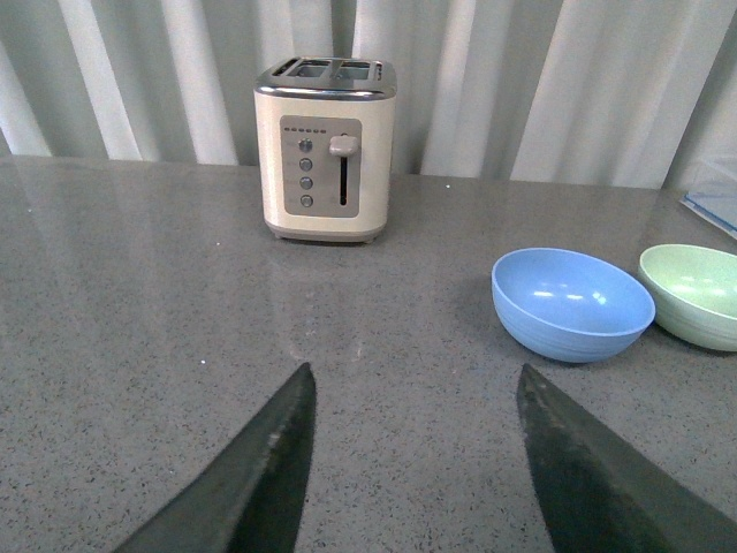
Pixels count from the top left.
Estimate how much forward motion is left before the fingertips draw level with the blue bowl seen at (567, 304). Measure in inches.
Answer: 11.6 inches
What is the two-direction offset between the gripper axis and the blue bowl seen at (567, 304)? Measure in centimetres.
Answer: right by 18.4 centimetres and down by 17.0 centimetres
